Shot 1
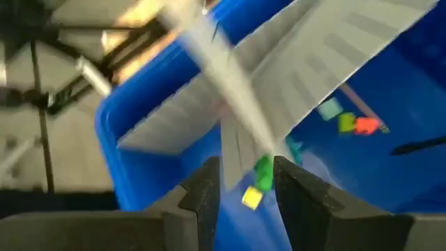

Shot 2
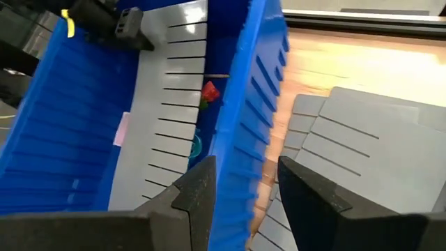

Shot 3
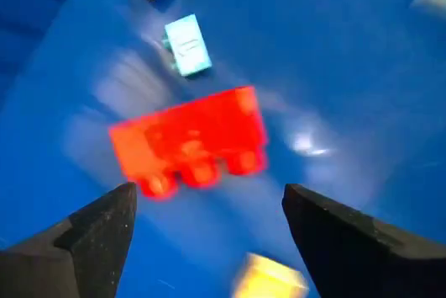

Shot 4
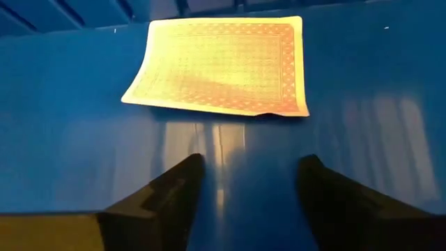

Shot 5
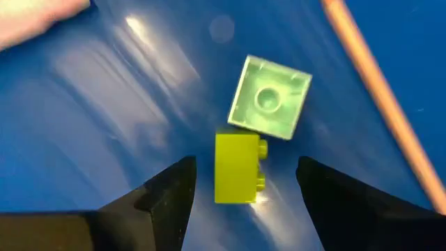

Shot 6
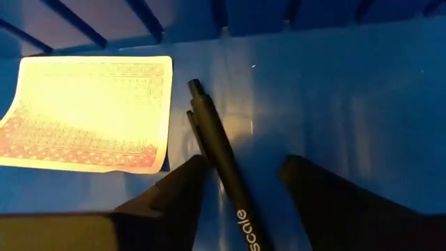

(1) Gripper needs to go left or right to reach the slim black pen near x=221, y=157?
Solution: left
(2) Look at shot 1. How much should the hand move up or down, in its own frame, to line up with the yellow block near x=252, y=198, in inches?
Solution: down 9.7 inches
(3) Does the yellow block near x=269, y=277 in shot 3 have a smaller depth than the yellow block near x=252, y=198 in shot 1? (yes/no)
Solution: yes
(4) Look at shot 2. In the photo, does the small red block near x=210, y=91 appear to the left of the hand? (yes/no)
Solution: yes
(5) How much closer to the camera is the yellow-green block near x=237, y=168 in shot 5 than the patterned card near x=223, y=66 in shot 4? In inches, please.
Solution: 0.9 inches
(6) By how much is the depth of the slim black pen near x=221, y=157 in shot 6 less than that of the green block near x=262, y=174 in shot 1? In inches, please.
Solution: 12.7 inches
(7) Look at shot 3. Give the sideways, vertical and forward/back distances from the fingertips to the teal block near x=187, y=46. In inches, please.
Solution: left 0.4 inches; up 2.2 inches; forward 4.1 inches
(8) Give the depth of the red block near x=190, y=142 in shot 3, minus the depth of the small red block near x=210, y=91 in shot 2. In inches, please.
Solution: -9.8 inches
